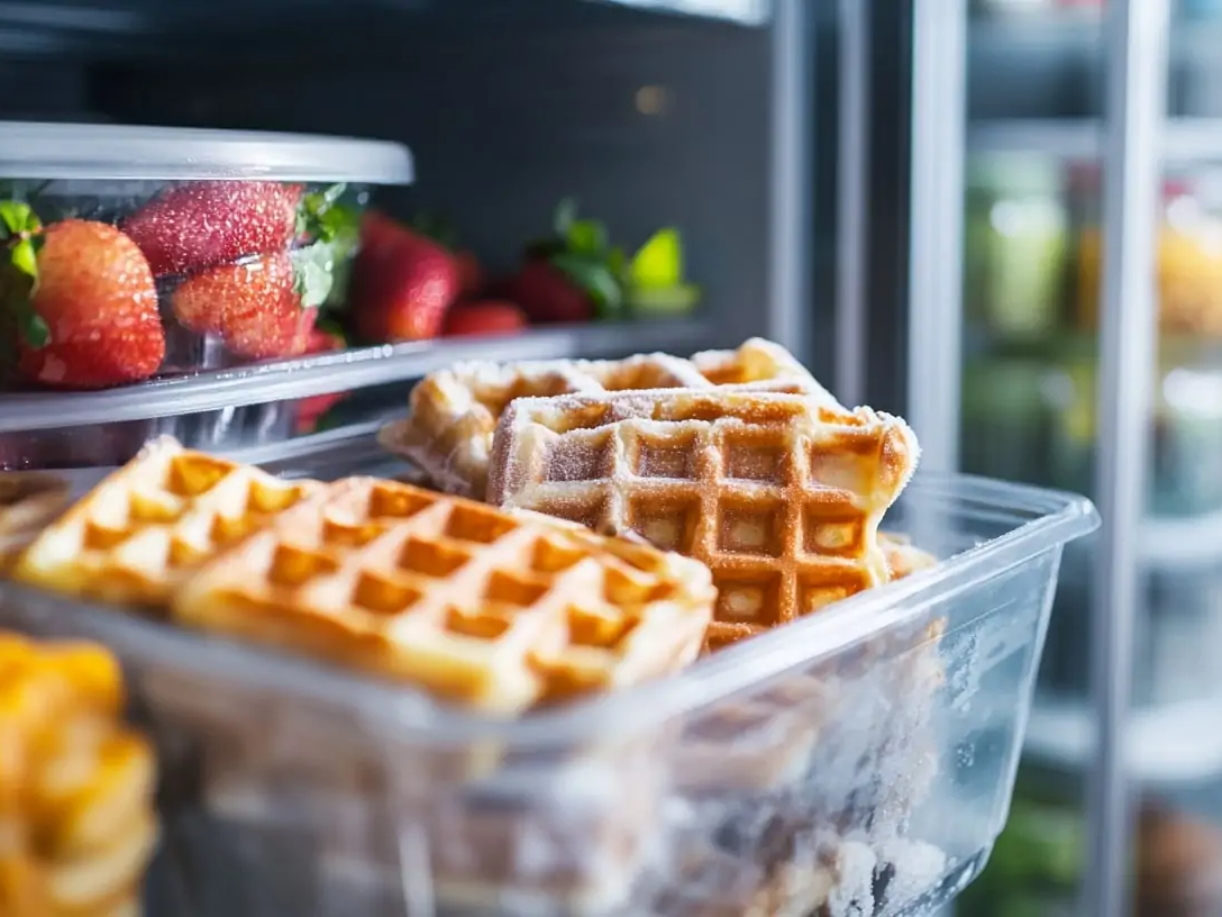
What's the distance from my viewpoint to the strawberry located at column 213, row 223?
roughly 498 mm
